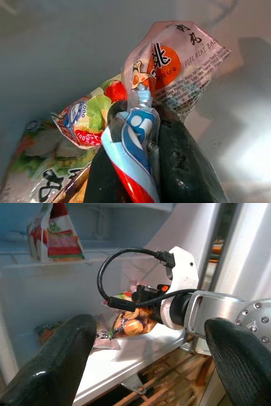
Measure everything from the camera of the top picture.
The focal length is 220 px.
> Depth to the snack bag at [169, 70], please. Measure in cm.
10.3cm
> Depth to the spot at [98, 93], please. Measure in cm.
12.2cm
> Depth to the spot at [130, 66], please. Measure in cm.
9.8cm
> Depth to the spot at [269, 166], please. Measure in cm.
18.9cm
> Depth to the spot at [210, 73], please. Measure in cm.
10.9cm
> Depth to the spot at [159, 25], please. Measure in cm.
11.1cm
